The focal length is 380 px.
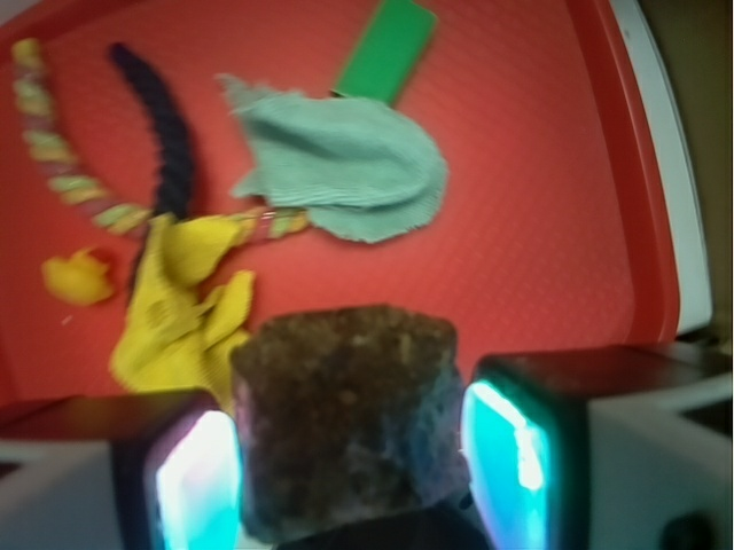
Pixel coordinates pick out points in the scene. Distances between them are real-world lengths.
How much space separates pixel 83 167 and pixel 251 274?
11.2 cm

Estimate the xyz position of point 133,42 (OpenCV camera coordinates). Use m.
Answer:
(-0.117, -0.130, 0.194)

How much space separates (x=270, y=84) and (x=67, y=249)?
0.15 metres

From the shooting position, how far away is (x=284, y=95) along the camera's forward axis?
0.625 ft

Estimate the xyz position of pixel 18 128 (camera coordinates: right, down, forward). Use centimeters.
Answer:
(-19.0, -8.7, 19.8)

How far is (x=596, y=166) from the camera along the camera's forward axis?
202mm

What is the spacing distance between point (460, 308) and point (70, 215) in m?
0.22

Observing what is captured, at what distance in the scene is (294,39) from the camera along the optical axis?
7.66 inches

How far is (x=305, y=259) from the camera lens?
0.20 meters

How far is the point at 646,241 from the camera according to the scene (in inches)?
7.74

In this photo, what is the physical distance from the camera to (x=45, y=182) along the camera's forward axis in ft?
0.66

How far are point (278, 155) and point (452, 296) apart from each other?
4.63 inches

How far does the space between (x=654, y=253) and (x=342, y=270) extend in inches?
6.70

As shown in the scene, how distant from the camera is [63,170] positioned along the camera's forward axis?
19.2 centimetres

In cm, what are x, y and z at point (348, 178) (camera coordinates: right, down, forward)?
(0.0, -5.0, 18.5)

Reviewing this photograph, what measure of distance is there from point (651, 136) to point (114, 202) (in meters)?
0.30

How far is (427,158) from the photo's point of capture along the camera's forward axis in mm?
184

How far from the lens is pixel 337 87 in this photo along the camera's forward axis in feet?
0.61
